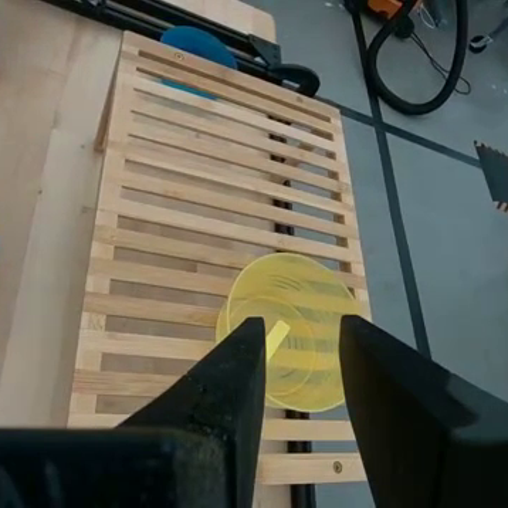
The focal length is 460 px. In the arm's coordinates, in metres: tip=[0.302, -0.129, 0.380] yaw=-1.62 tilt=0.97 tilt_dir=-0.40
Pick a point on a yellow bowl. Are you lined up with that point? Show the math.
Yellow bowl: pixel (290, 290)
Where the gripper would land if lowered straight down: (73, 474)
Error right in the image ~ 0.118 m
Error up in the image ~ 0.124 m
Image right, in the arm's axes = (cos(yaw), sin(yaw)) = (cos(-1.62), sin(-1.62)) = (-0.049, -0.999)
Image up, in the arm's axes = (-sin(yaw), cos(yaw)) = (0.999, -0.049)
Move = error right * image right + error up * image up = 0.118 * (-0.049, -0.999) + 0.124 * (0.999, -0.049) = (0.118, -0.124) m
Goal = tip + move = (0.302, -0.129) + (0.118, -0.124) = (0.420, -0.253) m
Length of the move = sqrt(0.118**2 + (-0.124)**2) = 0.171 m
Lined up (within 0.02 m)? 0.171 >= 0.02, so no
